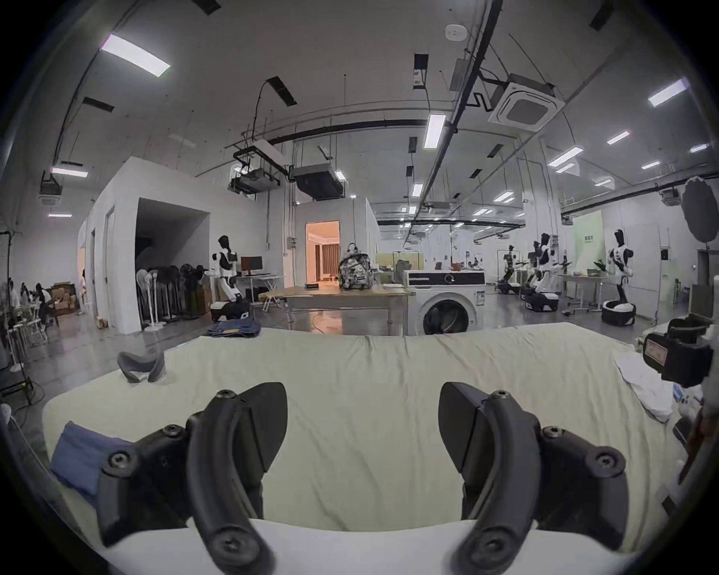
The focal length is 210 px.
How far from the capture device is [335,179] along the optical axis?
5.320 metres

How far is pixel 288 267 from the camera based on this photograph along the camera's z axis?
6152mm

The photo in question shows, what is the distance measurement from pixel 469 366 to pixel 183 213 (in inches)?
217.29

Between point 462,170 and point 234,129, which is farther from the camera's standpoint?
point 462,170

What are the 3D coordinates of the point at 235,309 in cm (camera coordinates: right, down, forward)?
(-210.0, 36.1, 320.7)

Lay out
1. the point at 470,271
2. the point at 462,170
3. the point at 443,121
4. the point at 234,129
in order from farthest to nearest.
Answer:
the point at 462,170 > the point at 234,129 > the point at 443,121 > the point at 470,271

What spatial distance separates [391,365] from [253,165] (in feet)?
20.042

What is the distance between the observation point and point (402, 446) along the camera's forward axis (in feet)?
1.012

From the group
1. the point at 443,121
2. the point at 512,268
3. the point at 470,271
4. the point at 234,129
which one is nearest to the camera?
the point at 470,271

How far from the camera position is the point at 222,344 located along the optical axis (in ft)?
2.431

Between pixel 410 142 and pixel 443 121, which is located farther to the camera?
pixel 410 142

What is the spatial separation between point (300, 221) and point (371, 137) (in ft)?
11.591

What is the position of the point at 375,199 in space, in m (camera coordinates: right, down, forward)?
(0.615, -3.580, 8.161)

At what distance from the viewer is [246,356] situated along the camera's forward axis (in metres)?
0.670

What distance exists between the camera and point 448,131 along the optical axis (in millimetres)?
3249

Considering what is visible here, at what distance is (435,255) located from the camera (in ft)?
24.161

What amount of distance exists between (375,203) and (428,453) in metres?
8.757

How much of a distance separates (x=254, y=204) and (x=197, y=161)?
2579 mm

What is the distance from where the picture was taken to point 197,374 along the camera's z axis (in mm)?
488

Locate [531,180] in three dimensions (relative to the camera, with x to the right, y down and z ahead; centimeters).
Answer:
(521.7, -326.5, 457.5)

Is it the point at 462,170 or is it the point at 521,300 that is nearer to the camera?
the point at 521,300

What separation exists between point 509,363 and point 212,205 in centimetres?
566.6

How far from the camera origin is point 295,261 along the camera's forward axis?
6.541 m
